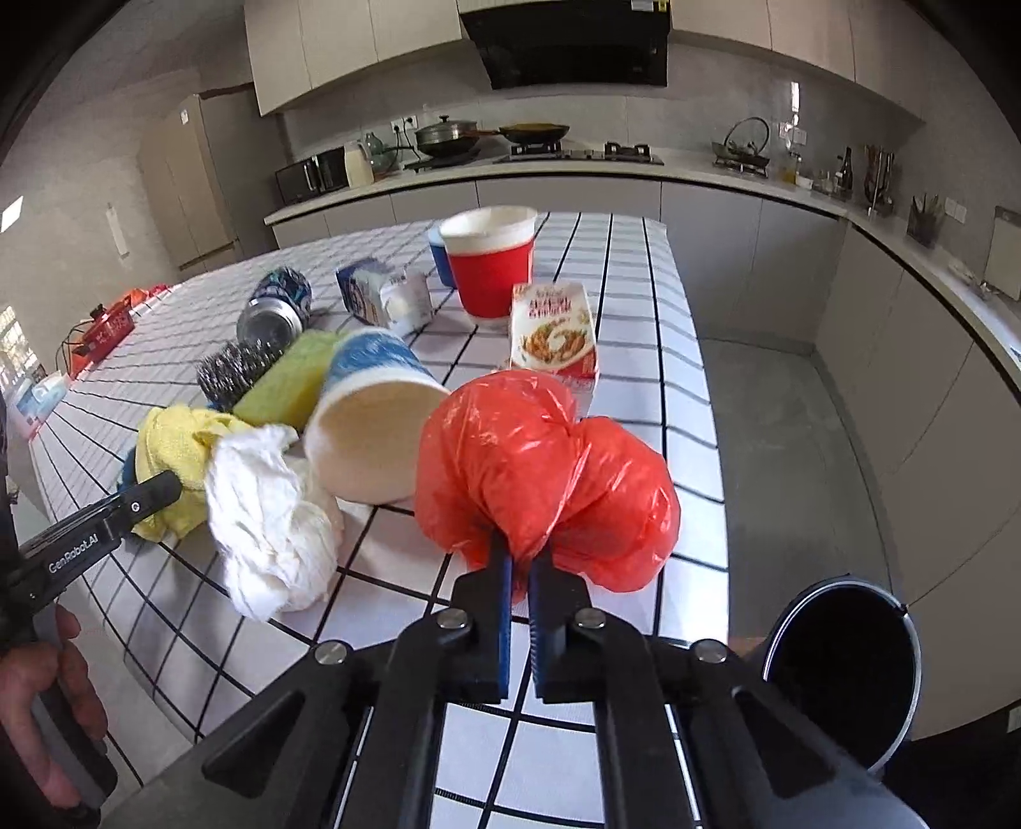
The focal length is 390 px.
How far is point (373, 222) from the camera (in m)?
1.640
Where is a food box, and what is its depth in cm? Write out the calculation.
Position in the image: (554, 332)
Opposite edges: (510, 347), (595, 343)
Span in pixels = sqrt((595 - 510)^2 + (347 - 343)^2) = 85 px
Actual span ≈ 4.9 cm
Depth = focal length * actual span / span in pixels = 390 * 4.9 / 85 = 22.5 cm
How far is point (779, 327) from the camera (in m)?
1.509
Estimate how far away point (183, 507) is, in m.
0.168
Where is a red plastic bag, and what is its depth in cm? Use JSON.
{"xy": [530, 472], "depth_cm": 11.4}
